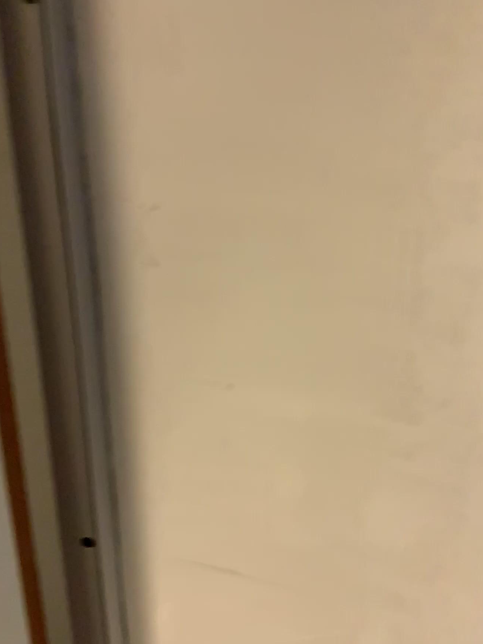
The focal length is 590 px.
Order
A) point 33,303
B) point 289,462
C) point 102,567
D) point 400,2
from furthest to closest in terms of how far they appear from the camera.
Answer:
point 102,567, point 289,462, point 33,303, point 400,2

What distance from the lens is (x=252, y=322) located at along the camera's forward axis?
574mm

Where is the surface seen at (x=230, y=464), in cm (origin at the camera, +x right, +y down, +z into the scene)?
(-1, 15, 63)

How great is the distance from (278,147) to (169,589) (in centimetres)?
51

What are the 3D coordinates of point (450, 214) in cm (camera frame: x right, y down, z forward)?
(18, -9, 51)

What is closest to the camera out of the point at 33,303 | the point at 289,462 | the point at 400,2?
the point at 400,2

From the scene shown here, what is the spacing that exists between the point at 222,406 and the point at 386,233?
24cm

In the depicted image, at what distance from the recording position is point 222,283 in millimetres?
567

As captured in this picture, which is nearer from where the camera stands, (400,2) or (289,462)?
(400,2)

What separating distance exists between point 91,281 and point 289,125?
9.3 inches

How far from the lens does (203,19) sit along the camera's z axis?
1.62 ft

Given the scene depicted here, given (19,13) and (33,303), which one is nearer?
(19,13)

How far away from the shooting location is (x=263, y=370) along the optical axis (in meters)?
0.59

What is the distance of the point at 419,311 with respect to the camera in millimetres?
540

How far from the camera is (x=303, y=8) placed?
1.57 feet

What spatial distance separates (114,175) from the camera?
0.54 meters

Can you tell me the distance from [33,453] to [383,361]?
54cm

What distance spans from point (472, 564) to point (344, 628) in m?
0.16

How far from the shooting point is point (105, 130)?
0.53 meters

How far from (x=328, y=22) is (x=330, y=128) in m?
0.08

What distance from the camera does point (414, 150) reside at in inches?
19.6

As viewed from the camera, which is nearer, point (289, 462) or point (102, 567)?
point (289, 462)

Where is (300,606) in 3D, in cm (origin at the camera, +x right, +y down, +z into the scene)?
(7, 32, 67)
